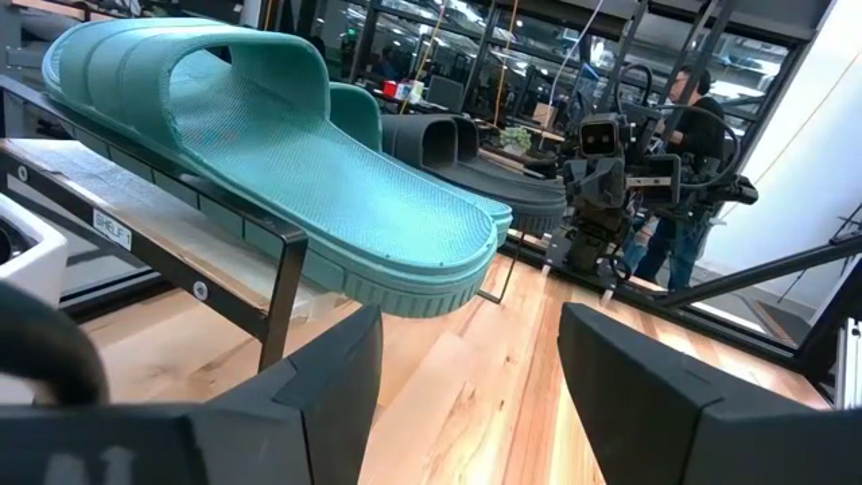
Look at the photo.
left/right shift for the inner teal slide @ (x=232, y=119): Left 11.3 cm.
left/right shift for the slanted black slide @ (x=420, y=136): Left 2.2 cm.
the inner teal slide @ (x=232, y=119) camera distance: 22.0 cm.
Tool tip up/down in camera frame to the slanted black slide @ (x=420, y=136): Up.
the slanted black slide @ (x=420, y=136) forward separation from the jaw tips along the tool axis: 27.3 cm.
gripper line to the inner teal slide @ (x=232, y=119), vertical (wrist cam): Up 4.1 cm.
